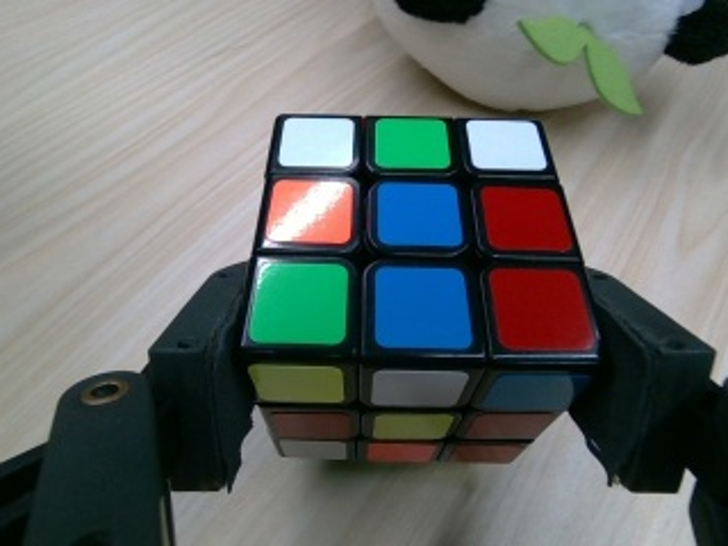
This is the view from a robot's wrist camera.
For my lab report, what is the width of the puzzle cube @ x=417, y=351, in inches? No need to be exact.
2 inches
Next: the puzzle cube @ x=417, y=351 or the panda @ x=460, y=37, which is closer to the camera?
The puzzle cube
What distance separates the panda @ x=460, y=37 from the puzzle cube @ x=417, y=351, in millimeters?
158 millimeters
